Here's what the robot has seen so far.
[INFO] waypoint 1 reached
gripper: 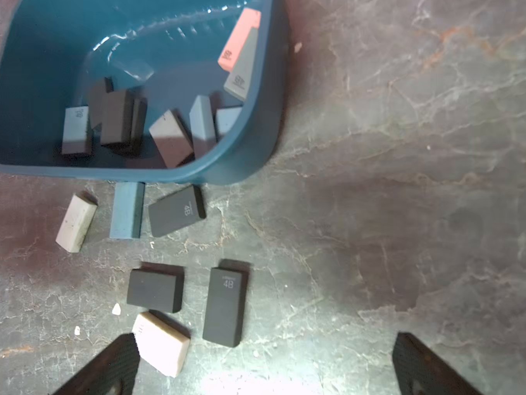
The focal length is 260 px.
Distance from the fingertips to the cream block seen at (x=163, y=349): 12 cm.
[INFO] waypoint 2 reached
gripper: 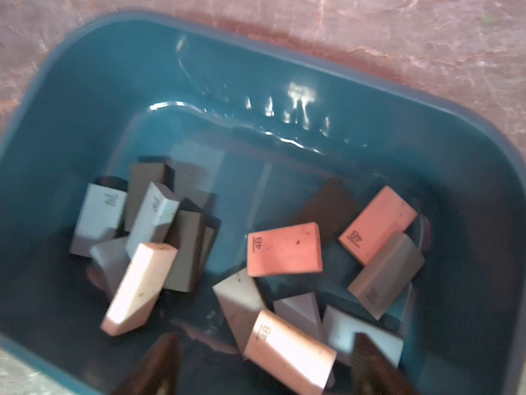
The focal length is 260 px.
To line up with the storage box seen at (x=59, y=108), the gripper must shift left.
